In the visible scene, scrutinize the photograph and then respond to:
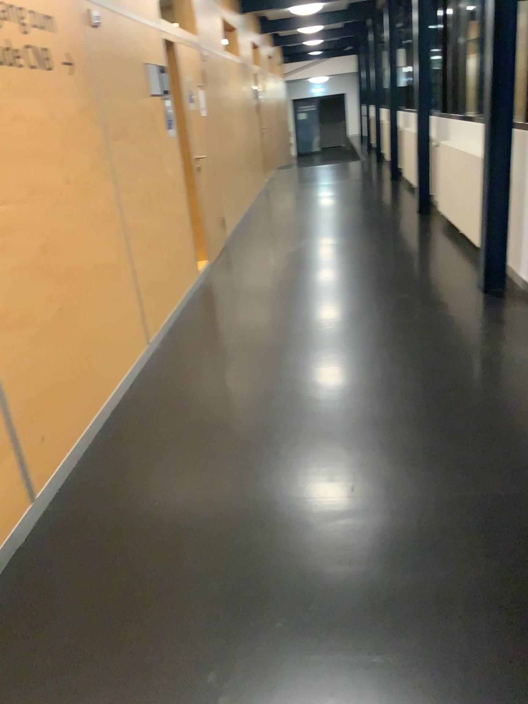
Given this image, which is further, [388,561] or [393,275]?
[393,275]

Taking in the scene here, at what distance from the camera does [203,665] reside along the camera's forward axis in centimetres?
161

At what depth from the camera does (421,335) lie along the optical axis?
3.59 metres

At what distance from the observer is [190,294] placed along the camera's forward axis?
496 centimetres

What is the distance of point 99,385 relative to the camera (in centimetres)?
304

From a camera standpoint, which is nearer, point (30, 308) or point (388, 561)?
point (388, 561)

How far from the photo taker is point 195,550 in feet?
6.72

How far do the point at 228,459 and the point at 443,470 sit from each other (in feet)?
2.96

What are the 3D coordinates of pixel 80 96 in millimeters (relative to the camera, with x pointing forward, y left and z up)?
(2980, 936, 1268)

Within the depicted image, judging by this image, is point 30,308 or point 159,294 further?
point 159,294

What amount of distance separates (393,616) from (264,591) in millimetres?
401

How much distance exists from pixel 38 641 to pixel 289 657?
77 cm

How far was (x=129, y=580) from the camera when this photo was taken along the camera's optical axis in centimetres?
195

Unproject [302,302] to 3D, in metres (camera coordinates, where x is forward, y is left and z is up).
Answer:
(4.43, -0.30, 0.32)

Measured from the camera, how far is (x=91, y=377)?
9.63 feet

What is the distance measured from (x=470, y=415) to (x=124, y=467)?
1.59 metres

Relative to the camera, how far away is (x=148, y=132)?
4.14 metres

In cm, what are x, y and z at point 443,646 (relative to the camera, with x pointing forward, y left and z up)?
(159, -49, -82)

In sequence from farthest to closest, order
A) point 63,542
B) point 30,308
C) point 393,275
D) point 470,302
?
point 393,275 → point 470,302 → point 30,308 → point 63,542

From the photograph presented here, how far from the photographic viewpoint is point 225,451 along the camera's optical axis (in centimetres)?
263

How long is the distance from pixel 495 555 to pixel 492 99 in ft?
10.00

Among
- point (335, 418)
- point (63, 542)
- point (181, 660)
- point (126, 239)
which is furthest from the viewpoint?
point (126, 239)

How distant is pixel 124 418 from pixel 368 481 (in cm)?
138
